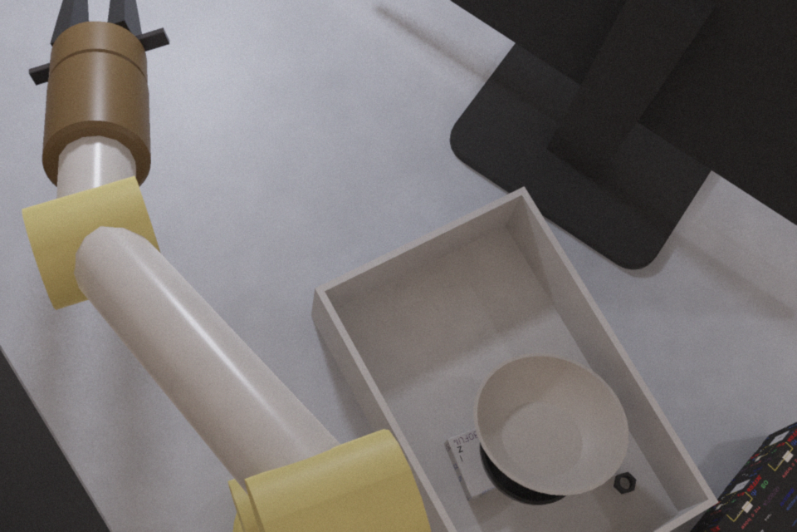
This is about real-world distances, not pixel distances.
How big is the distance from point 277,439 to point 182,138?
22.59 inches

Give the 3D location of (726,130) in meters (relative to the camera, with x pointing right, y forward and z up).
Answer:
(0.264, 0.943, 0.109)

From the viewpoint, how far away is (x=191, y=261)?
1.01 m

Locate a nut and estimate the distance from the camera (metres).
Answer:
[630,480], 0.986 metres

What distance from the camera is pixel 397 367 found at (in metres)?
1.00

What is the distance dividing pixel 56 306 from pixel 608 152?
52.9cm

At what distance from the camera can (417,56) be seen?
1107 millimetres

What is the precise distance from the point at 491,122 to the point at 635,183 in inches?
5.65

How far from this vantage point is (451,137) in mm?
1073

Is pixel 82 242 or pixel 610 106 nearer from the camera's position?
pixel 82 242

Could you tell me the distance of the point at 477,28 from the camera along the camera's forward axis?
3.690 ft

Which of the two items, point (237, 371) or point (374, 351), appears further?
point (374, 351)

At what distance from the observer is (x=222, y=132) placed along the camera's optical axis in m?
1.06

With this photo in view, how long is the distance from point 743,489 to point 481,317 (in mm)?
259

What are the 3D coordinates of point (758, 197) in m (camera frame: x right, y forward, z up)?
(0.305, 0.991, 0.058)

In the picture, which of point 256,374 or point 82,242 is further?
point 82,242

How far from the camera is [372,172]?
3.485 ft

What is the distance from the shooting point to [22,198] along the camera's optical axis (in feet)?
3.34
